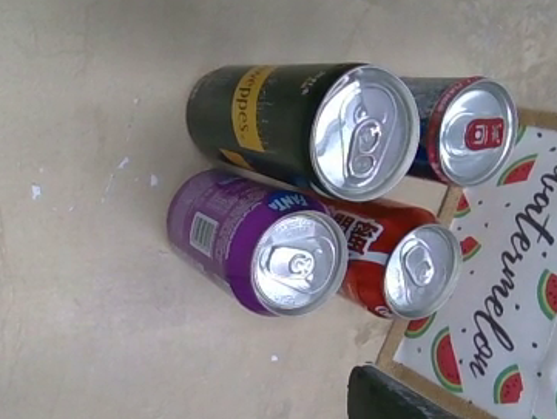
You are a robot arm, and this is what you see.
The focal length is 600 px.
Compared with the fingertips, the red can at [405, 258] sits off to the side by 11.7 cm right.
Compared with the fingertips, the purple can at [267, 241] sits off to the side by 4.0 cm right.
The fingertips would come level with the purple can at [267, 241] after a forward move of 12.3 cm.
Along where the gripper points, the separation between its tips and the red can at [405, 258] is 13.9 cm.
